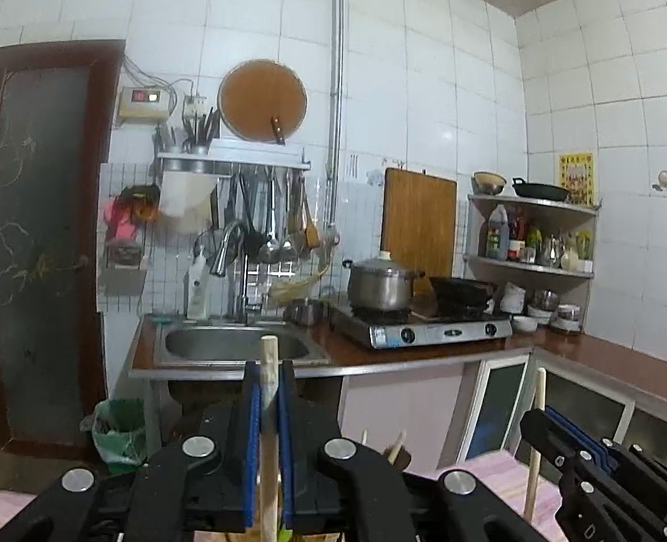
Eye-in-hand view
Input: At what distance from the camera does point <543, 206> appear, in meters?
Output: Depth: 1.757 m.
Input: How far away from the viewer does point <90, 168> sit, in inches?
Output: Looks like 49.2 in.
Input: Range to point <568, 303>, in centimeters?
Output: Depth: 186.5 cm.
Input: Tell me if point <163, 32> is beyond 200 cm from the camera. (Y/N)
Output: N
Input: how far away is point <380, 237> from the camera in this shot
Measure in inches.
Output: Maybe 69.8 in.
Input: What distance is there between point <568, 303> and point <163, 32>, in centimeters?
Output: Estimated: 238.6 cm.
